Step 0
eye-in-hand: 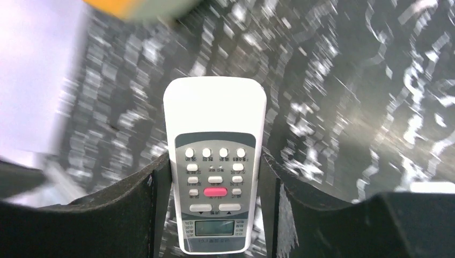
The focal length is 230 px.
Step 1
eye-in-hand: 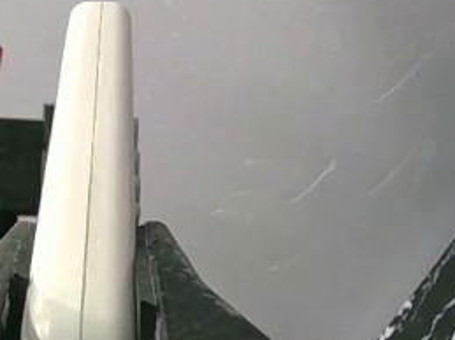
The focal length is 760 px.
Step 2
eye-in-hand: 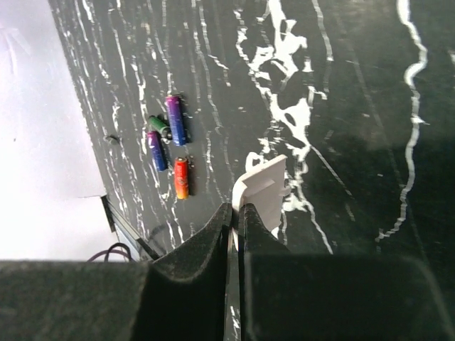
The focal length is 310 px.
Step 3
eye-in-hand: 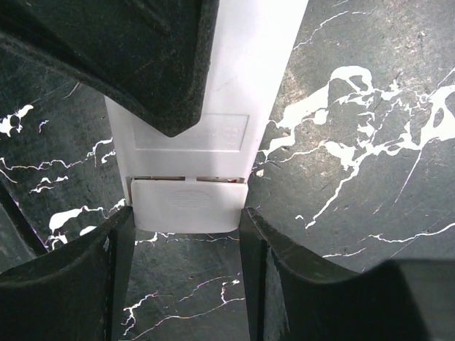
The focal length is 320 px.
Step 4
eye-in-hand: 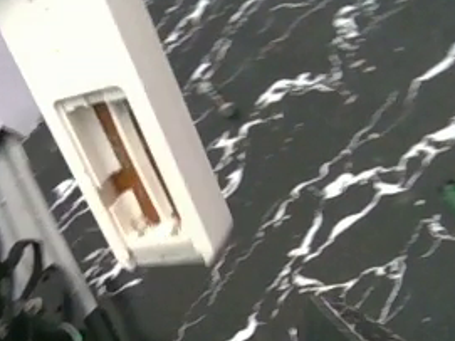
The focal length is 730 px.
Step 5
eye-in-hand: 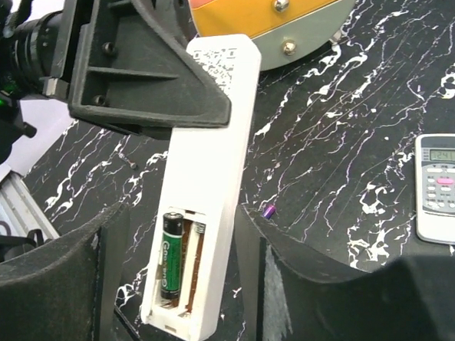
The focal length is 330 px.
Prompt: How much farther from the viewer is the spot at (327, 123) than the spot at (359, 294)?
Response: 45.0 cm

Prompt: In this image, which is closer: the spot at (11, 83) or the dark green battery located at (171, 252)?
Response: The dark green battery located at (171, 252)

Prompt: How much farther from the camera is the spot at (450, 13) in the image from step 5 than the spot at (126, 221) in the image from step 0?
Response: 44.5 cm

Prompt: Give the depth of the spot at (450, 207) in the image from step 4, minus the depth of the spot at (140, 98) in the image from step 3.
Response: 32.9 cm

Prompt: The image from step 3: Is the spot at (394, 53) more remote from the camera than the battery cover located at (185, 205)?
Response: Yes

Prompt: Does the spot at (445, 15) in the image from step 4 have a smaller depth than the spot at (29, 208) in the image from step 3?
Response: No

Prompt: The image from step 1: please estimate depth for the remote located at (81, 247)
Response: 11.9 cm

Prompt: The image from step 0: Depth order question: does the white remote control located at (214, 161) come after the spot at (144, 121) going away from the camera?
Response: No

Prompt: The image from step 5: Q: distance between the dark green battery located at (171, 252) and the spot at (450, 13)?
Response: 57.5 cm

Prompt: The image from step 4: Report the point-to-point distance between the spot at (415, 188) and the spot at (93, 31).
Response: 28.9 cm

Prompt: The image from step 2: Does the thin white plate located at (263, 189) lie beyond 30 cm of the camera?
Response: No

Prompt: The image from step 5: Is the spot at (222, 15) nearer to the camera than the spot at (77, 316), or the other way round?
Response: The spot at (77, 316)

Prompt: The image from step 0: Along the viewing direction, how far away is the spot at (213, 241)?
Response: 16.8 cm

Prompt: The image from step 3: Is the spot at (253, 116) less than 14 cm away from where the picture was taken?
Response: Yes

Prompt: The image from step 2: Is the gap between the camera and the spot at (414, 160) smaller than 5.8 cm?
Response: No

